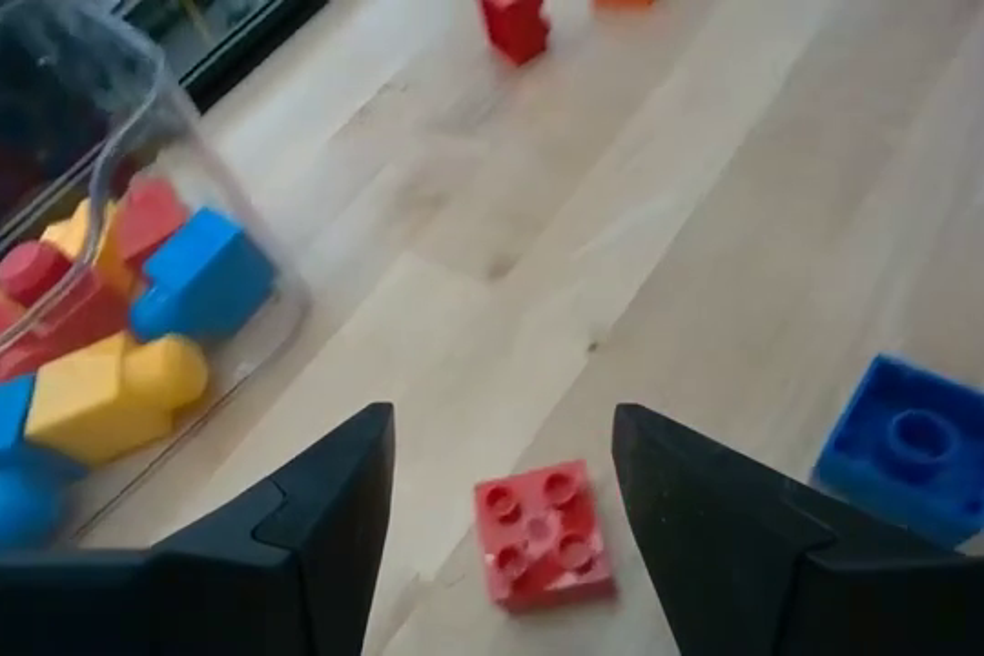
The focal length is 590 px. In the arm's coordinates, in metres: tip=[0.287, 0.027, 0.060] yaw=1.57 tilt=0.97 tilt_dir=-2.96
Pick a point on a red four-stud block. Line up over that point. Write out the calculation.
Red four-stud block: pixel (542, 534)
Spot straight below the gripper: (540, 527)
Error right in the image ≈ 0.000 m
Error up in the image ≈ -0.002 m
Image right, in the arm's axes = (cos(yaw), sin(yaw)) = (cos(1.57), sin(1.57)) = (0.001, 1.000)
Image up, in the arm's axes = (-sin(yaw), cos(yaw)) = (-1.000, 0.001)
Move = error right * image right + error up * image up = 0.000 * (0.001, 1.000) + (-0.002) * (-1.000, 0.001) = (0.002, 0.000) m
Goal = tip + move = (0.287, 0.027) + (0.002, 0.000) = (0.289, 0.027) m
Distance to move = sqrt(0.002^2 + 0.000^2) = 0.002 m
Lined up before moving (within 0.02 m)? 0.002 < 0.02, so yes
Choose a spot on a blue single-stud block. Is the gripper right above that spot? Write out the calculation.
Blue single-stud block: pixel (919, 443)
Spot straight below the gripper: (540, 527)
Error right in the image ≈ 0.094 m
Error up in the image ≈ 0.012 m
Image right, in the arm's axes = (cos(yaw), sin(yaw)) = (cos(1.57), sin(1.57)) = (0.001, 1.000)
Image up, in the arm's axes = (-sin(yaw), cos(yaw)) = (-1.000, 0.001)
Move = error right * image right + error up * image up = 0.094 * (0.001, 1.000) + 0.012 * (-1.000, 0.001) = (-0.012, 0.094) m
Goal = tip + move = (0.287, 0.027) + (-0.012, 0.094) = (0.275, 0.121) m
Distance to move = sqrt((-0.012)^2 + 0.094^2) = 0.095 m
Lined up (within 0.02 m)? 0.095 >= 0.02, so no
